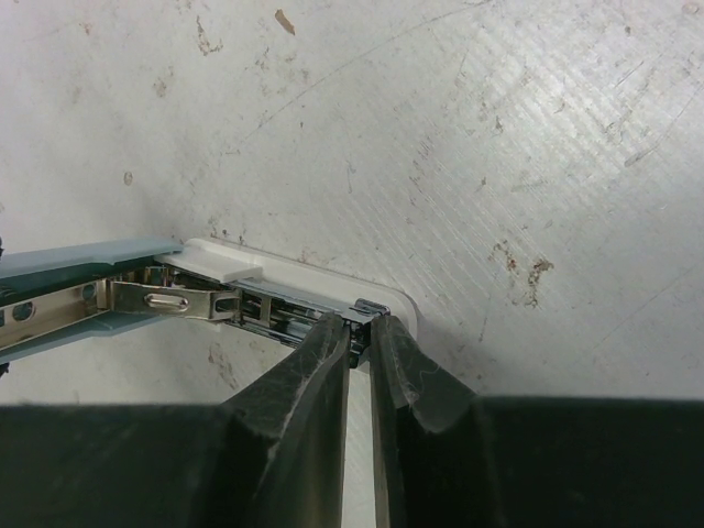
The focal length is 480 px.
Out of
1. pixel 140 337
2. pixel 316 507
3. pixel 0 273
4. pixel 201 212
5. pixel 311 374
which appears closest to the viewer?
pixel 316 507

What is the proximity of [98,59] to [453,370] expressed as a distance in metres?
0.222

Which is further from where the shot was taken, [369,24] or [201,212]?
[201,212]

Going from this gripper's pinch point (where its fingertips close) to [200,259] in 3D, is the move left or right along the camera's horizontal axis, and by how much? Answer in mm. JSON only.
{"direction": "left", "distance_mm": 62}

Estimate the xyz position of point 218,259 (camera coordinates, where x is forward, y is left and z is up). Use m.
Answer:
(0.194, 0.054, 0.002)

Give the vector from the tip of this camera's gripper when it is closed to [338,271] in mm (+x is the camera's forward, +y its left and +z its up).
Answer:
(25, 8, 15)

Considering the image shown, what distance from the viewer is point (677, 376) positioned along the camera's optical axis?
0.399 feet

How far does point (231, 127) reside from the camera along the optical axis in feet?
0.638

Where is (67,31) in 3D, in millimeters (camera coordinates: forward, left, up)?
(247, 145, 119)

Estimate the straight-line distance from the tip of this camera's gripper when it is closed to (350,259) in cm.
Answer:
3.0

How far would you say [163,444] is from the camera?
0.105 feet

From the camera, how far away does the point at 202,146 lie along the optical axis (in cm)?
20.4

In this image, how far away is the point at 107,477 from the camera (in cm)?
3.1

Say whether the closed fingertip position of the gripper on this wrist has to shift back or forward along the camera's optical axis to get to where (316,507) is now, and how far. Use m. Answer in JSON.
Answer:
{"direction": "back", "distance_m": 0.079}

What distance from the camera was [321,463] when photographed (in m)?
0.077

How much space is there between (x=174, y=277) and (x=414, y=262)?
0.088 m

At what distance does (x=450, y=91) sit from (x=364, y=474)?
0.452ft

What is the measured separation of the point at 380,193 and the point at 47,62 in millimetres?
215

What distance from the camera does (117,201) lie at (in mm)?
239

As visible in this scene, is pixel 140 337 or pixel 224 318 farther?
pixel 140 337

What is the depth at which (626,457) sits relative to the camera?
3.0cm

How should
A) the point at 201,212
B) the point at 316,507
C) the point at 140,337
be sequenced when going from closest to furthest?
the point at 316,507 < the point at 201,212 < the point at 140,337

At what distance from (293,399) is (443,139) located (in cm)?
10.1

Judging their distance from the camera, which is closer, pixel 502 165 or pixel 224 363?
pixel 502 165

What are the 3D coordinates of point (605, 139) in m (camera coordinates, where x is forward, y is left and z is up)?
(0.125, -0.068, 0.034)

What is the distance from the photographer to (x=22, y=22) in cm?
26.8

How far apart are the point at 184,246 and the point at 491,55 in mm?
141
